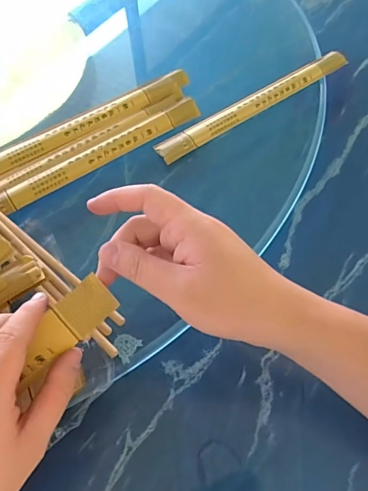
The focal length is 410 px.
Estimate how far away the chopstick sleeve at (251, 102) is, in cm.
46.6
